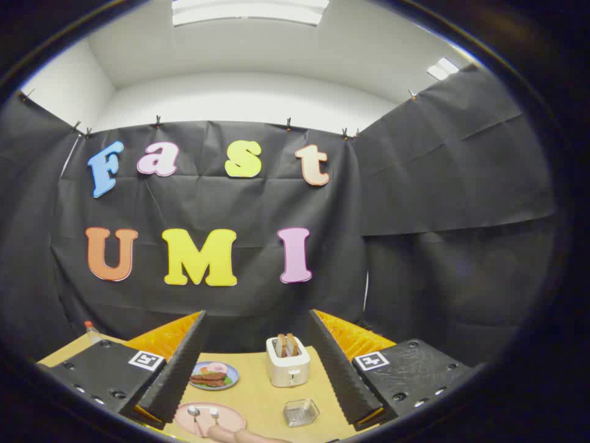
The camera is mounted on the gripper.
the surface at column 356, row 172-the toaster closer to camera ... the toaster
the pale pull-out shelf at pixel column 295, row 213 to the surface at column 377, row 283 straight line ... no pale pull-out shelf in this image
